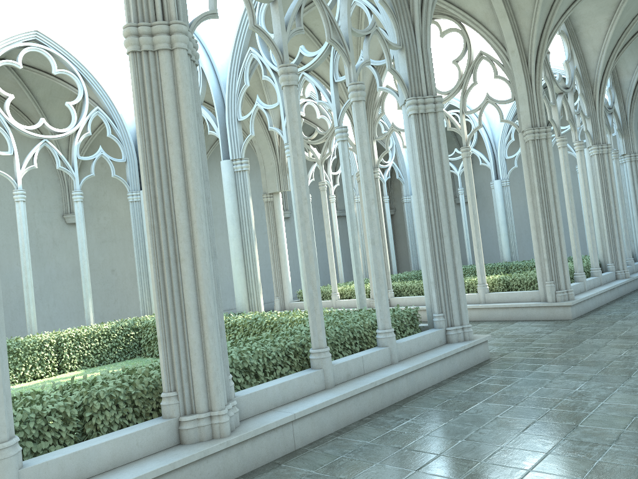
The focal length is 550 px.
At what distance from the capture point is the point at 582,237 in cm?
2336

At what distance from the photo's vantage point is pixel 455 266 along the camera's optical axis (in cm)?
830

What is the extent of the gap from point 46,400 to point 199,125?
277 cm

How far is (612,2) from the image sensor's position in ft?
45.0

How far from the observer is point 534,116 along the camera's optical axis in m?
11.8

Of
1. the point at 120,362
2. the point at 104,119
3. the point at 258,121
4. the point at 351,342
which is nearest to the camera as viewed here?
the point at 351,342

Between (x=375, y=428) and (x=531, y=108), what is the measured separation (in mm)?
8715

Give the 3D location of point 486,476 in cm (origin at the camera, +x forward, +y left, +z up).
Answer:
(425, -129, -182)

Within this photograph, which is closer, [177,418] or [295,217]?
[177,418]

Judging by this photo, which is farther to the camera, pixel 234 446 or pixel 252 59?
pixel 252 59

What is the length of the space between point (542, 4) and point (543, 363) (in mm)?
7586

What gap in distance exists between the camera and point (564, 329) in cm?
1026

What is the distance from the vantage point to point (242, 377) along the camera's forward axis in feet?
19.4

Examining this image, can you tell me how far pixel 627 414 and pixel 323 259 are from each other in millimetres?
20279

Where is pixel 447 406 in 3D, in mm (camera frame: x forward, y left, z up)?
(6190, -1434, -1874)

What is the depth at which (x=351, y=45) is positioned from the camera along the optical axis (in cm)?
740

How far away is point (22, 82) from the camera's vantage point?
586 inches

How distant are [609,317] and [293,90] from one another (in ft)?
27.4

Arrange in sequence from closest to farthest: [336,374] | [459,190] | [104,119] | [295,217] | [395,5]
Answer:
[336,374]
[395,5]
[295,217]
[104,119]
[459,190]

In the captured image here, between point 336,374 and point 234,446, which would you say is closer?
point 234,446

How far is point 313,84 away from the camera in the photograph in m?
9.97

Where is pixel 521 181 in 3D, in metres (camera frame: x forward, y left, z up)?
(24.99, -9.17, 2.61)

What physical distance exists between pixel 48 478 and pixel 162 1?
408 cm
